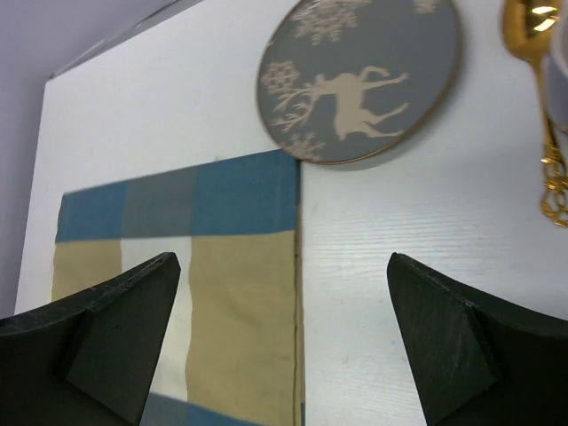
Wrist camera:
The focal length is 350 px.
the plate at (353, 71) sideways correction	0.073 metres right
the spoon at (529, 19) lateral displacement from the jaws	0.192 metres right
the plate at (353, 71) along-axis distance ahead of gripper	0.260 metres
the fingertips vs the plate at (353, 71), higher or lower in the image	lower
